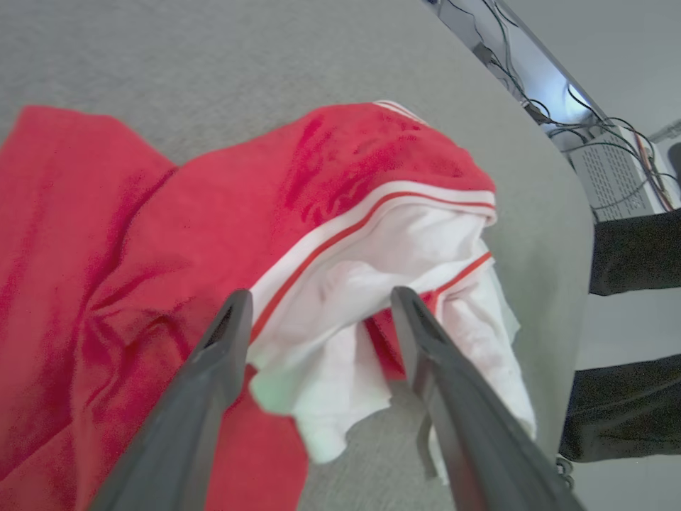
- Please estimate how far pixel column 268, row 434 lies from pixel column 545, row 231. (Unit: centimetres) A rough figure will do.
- 31 centimetres
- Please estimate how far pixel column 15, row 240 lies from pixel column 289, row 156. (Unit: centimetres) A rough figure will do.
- 13 centimetres
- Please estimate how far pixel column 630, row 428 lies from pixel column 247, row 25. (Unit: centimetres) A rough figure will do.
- 69 centimetres
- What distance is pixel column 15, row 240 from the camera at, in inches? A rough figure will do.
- 5 inches
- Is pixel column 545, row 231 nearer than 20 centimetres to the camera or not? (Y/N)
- N
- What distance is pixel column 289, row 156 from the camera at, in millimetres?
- 202 millimetres
